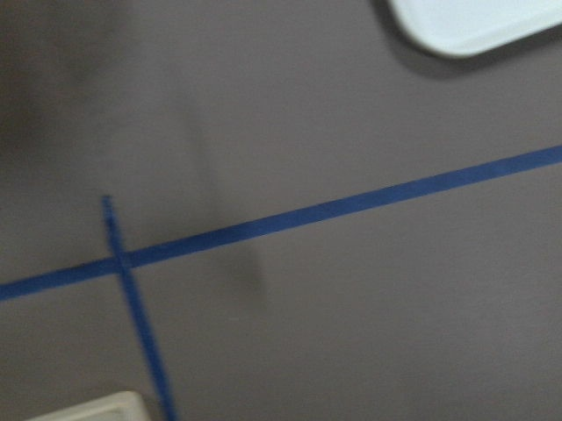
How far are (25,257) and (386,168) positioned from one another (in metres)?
0.218

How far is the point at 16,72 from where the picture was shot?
236 mm

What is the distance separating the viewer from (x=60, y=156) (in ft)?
0.778

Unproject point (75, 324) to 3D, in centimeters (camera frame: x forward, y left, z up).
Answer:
(23.9, 12.1, -6.6)

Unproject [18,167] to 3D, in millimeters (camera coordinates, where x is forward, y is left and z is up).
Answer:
(237, 152, 27)

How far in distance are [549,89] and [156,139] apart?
234 mm

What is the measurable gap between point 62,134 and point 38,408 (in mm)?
162

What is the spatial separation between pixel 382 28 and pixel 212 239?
0.523ft

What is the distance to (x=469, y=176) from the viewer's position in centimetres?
24.3

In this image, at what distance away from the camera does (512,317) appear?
24.6 cm

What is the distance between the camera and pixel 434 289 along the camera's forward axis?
0.801ft

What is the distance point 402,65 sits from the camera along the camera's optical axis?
241 mm

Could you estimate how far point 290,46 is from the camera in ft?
0.785

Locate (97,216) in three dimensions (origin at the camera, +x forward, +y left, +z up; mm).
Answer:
(238, 107, -2)

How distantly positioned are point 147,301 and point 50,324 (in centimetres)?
5.8

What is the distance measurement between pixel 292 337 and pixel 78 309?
0.416ft

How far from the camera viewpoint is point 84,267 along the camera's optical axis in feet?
0.784

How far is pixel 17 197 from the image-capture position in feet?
0.772
